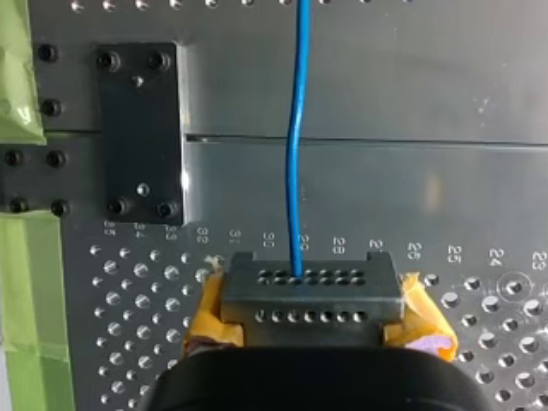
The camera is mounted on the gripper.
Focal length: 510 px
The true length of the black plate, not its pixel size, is 9.8 cm.
